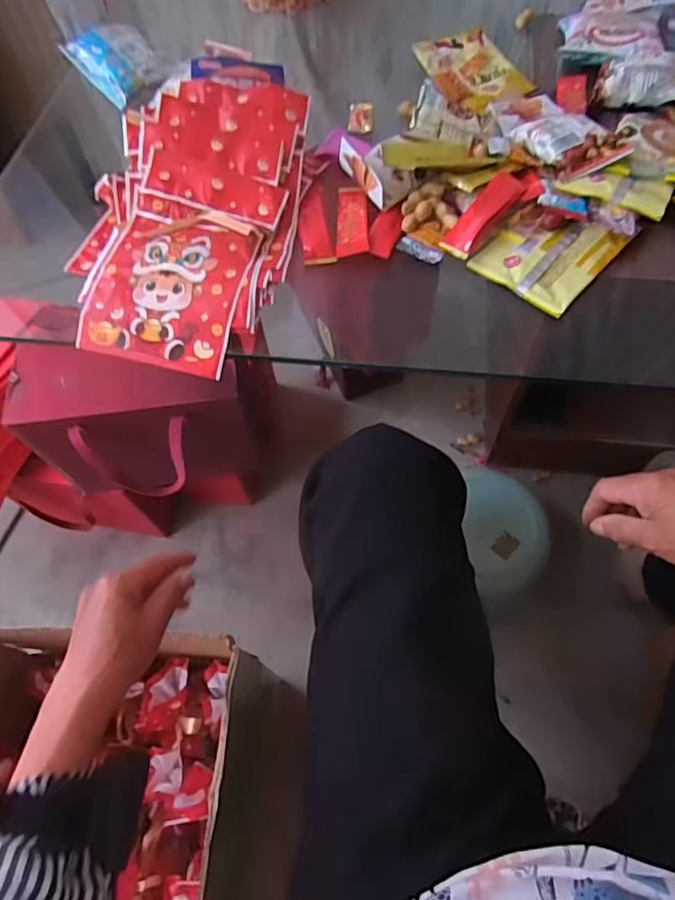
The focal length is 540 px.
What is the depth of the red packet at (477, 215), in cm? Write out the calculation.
Endpoints: (516, 177), (449, 253)
Real size ~ 10.0 cm
Apparent size = sqrt((516 - 449)**2 + (253 - 177)**2) = 101 px
Distance = focal length * real size / apparent size = 540 * 10.0 / 101 = 53.5 cm
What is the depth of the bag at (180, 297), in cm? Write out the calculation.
Endpoints: (207, 215), (169, 370)
Real size ~ 15.3 cm
Apparent size = sqrt((207 - 169)**2 + (370 - 215)**2) = 160 px
Distance = focal length * real size / apparent size = 540 * 15.3 / 160 = 51.6 cm
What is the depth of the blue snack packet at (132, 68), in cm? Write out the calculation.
Endpoints: (60, 47), (188, 76)
Real size ~ 16.9 cm
Apparent size = sqrt((188 - 60)**2 + (76 - 47)**2) = 131 px
Distance = focal length * real size / apparent size = 540 * 16.9 / 131 = 69.7 cm
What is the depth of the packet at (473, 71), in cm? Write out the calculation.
Endpoints: (412, 46), (534, 90)
Real size ~ 16.3 cm
Apparent size = sqrt((534 - 412)**2 + (90 - 46)**2) = 130 px
Distance = focal length * real size / apparent size = 540 * 16.3 / 130 = 67.7 cm
